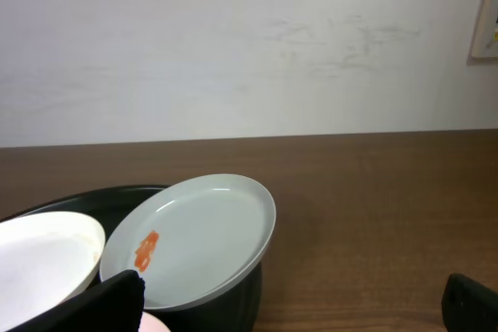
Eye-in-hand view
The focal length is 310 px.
To aim the arm at the tray @ [213, 324], jog it 7 cm to the left and 16 cm down.
